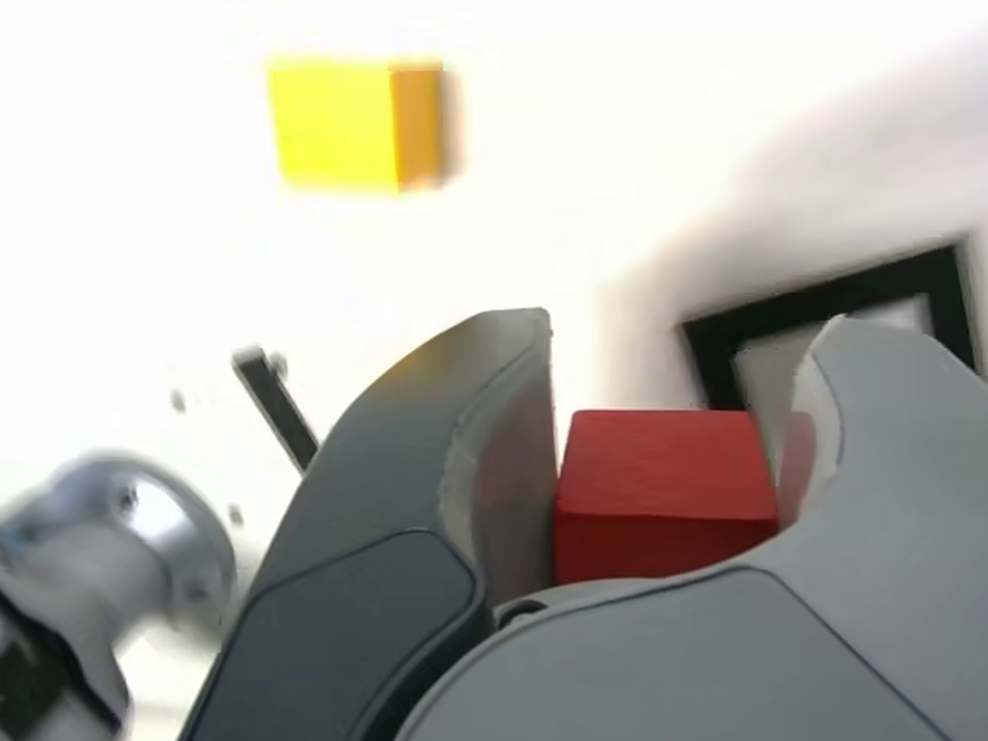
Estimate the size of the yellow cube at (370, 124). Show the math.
Physical span ≈ 5.3 cm
Edges: (275, 124), (440, 124)
Span in the image = 440 − 275 = 165 px
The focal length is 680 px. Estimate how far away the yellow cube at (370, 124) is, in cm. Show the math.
Distance = focal length × physical span ÷ span in the image = 680 × 5.3 ÷ 165 = 21.8 cm
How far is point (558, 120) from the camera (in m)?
0.226
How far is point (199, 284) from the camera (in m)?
0.287
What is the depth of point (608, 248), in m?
0.242
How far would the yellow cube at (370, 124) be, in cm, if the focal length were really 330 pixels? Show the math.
Distance = focal length × physical span ÷ span in the image = 330 × 5.3 ÷ 165 = 10.6 cm
